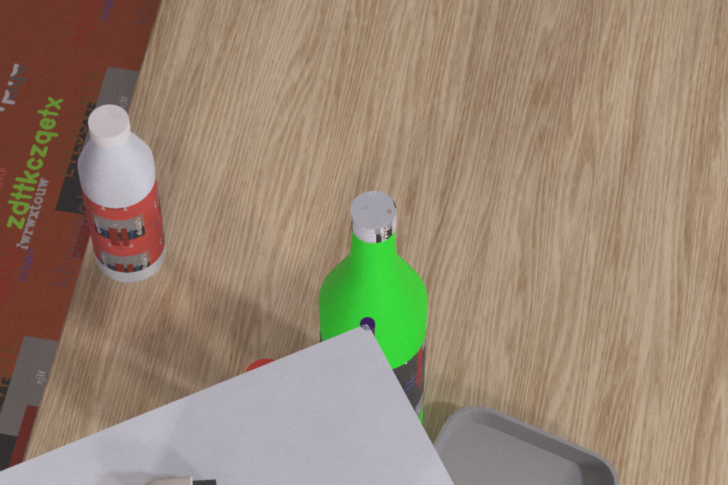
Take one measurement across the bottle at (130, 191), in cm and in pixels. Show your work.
True span ≈ 5.7 cm
Opposite edges: (83, 199), (157, 187)
Apparent span = √((157 − 83)² + (199 − 187)²) = 75 px
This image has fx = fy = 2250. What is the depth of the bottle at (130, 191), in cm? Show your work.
Distance = focal length × true span / apparent span = 2250 × 5.7 / 75 = 171.0 cm
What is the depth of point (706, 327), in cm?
176.9
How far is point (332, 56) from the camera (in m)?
1.910
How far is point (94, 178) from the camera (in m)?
1.680
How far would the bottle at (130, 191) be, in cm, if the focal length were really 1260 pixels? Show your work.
Distance = focal length × true span / apparent span = 1260 × 5.7 / 75 = 95.8 cm
